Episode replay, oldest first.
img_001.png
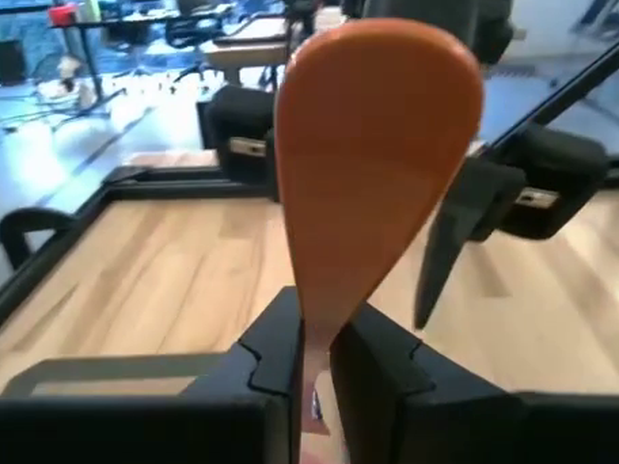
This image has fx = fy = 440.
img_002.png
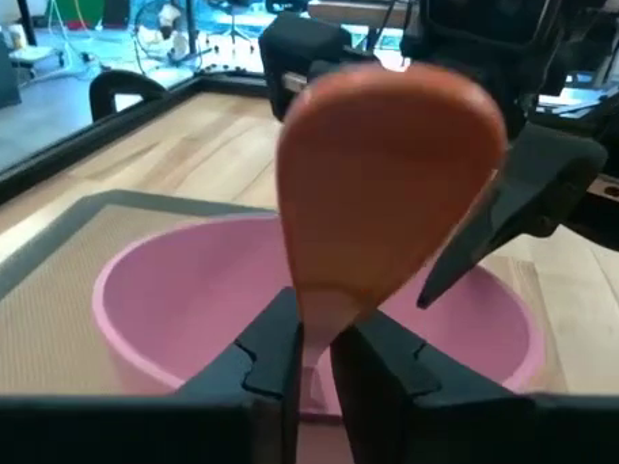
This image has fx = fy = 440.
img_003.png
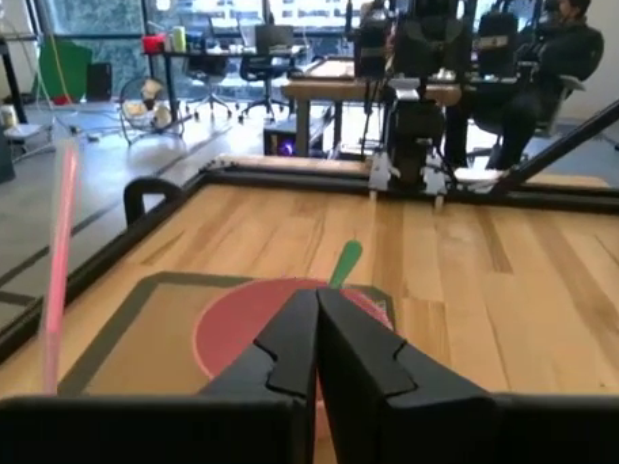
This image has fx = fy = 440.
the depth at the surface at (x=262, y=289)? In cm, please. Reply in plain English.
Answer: Looking through the camera, the surface at (x=262, y=289) is about 39 cm away.
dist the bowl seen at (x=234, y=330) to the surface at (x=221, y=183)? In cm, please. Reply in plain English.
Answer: The actual distance between the bowl seen at (x=234, y=330) and the surface at (x=221, y=183) is close to 49 cm.
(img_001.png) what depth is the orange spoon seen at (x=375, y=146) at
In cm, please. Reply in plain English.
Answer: The distance from the camera to the orange spoon seen at (x=375, y=146) is 5 cm.
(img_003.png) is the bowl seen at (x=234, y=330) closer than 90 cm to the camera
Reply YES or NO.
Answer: YES.
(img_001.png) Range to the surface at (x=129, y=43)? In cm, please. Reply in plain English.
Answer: The camera depth at the surface at (x=129, y=43) is 381 cm.
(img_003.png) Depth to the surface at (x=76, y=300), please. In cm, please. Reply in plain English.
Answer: The camera sees the surface at (x=76, y=300) at a depth of 48 cm.
